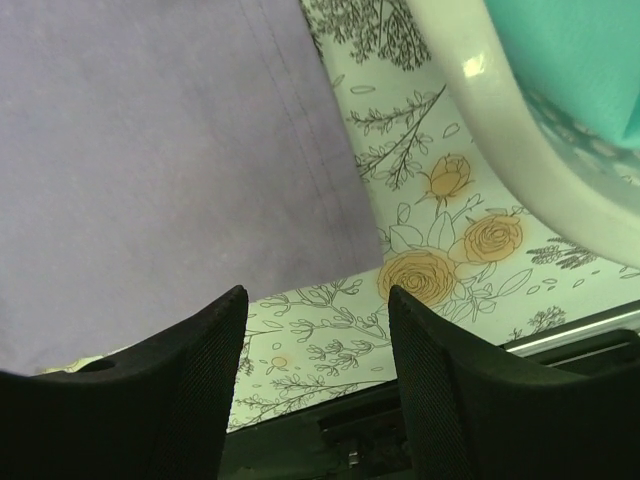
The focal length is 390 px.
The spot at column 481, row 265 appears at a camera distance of 7.5 inches.
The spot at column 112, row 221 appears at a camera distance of 7.3 inches.
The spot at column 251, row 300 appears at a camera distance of 8.2 inches.
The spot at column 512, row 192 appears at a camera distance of 3.0 inches.
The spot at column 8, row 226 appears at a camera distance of 7.5 inches.
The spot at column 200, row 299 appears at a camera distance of 8.2 inches.
